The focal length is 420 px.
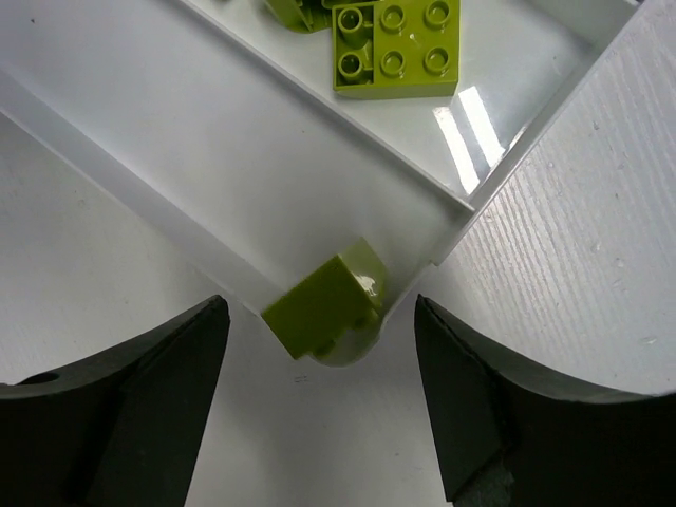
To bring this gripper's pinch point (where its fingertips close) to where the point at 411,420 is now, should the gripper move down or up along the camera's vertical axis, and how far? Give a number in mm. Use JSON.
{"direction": "down", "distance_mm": 59}

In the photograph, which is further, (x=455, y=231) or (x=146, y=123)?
(x=146, y=123)

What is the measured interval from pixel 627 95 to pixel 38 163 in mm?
277

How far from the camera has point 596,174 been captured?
16.8 centimetres

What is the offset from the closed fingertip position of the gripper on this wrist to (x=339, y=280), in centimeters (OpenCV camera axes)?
(0.7, -1.0, -2.2)

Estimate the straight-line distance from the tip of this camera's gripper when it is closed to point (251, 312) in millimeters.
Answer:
64

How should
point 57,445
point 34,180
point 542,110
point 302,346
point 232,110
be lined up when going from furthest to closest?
1. point 34,180
2. point 232,110
3. point 542,110
4. point 302,346
5. point 57,445

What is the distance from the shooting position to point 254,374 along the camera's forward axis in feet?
0.675

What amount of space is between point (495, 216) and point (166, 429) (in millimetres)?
146

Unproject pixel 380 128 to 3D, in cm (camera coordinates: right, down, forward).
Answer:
(1.8, -5.7, 17.8)

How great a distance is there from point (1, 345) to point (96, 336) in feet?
0.208

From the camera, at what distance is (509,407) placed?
0.232ft

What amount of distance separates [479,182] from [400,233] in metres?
0.039

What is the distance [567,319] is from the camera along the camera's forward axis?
0.176m

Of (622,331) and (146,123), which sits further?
(146,123)

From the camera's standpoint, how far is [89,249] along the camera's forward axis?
0.703 ft

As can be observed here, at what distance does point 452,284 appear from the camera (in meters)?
0.183

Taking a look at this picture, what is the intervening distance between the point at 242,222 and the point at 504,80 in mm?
128

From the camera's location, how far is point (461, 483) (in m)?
0.098

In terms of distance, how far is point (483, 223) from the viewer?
17.8 centimetres

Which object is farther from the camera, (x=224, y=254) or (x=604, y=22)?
(x=224, y=254)

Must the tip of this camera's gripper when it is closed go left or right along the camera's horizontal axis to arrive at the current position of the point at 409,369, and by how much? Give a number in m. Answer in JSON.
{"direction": "right", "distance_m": 0.039}

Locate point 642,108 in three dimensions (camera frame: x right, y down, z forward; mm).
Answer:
(121, -60, 162)

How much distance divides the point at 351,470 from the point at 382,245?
0.113 meters

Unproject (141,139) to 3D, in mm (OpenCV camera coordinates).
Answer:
(-96, -58, 199)

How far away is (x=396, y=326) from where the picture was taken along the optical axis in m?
0.190

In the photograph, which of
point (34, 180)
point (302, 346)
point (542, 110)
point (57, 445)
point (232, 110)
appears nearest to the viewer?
point (57, 445)
